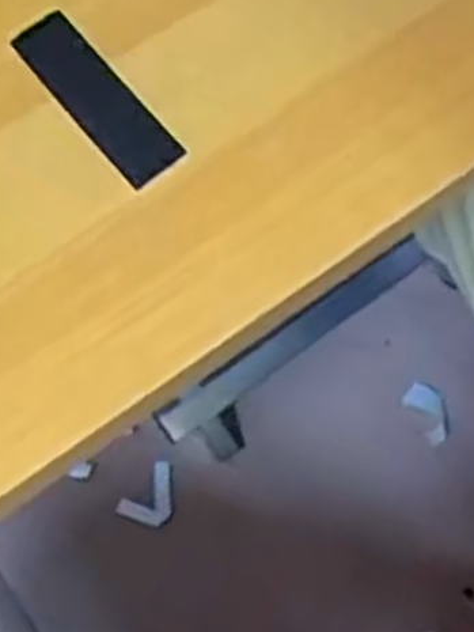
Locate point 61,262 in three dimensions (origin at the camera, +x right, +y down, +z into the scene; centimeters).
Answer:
(-5.0, -1.5, 31.6)

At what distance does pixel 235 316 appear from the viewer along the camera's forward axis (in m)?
0.304

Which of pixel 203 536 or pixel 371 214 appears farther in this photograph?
pixel 203 536

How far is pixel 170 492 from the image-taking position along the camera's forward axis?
78.9cm

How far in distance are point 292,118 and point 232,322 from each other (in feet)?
0.222

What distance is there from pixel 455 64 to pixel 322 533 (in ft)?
1.686

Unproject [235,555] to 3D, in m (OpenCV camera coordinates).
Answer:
(0.000, 0.173, 0.788)

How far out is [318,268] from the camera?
306 mm

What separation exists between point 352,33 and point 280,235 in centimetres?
7.3

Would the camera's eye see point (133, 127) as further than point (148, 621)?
No

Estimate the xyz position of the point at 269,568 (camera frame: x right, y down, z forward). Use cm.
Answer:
(2.4, 18.3, 78.5)

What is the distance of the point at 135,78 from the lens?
0.337m

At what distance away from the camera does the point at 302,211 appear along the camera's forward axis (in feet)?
1.030

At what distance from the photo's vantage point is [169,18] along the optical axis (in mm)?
350

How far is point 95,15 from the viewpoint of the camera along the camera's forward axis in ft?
1.132

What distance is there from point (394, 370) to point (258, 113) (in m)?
0.489

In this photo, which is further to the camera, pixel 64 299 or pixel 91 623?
pixel 91 623

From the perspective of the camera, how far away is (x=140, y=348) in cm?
30.3

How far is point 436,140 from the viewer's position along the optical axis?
0.317 meters

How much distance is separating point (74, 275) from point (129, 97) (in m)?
0.060

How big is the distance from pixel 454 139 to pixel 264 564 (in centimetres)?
52.5
